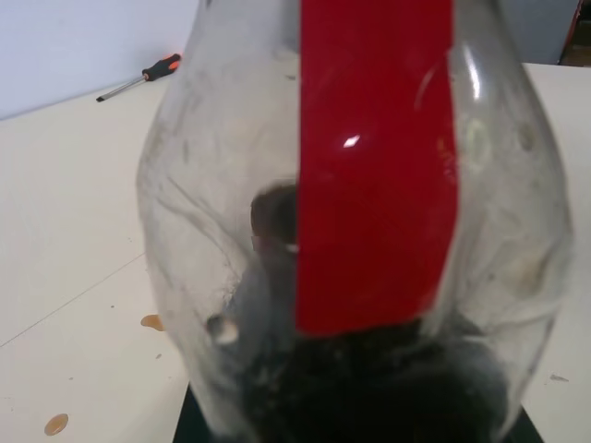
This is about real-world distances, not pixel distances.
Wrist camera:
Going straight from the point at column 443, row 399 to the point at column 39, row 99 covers 26.3 inches.
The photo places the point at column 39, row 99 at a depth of 21.8 inches.
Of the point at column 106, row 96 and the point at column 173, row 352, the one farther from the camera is the point at column 106, row 96.
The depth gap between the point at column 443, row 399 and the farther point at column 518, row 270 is 3.0 inches.
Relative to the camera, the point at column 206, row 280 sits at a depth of 7.5 inches.
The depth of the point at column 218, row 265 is 7.7 inches.
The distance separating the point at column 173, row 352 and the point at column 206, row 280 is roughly 1.7 inches.
